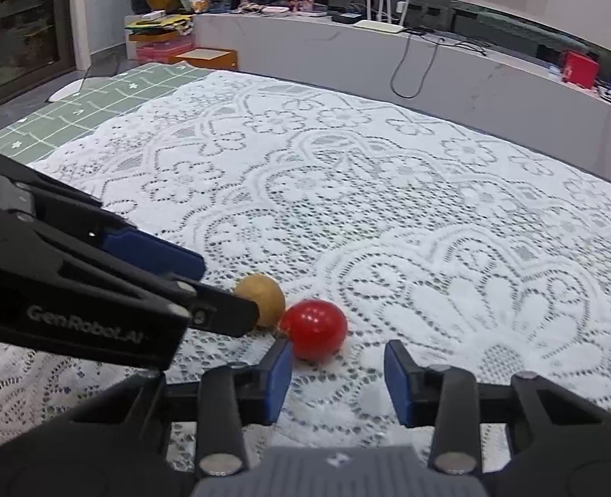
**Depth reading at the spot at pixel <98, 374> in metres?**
0.180

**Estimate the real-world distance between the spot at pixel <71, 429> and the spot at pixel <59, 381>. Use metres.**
0.147

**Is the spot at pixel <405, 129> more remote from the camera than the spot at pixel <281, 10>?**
No.

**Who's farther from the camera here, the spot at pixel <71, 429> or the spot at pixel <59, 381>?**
spot at pixel <59, 381>

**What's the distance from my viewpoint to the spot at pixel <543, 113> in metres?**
1.294

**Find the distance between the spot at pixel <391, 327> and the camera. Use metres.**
0.211

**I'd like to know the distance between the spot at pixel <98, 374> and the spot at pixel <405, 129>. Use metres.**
0.374

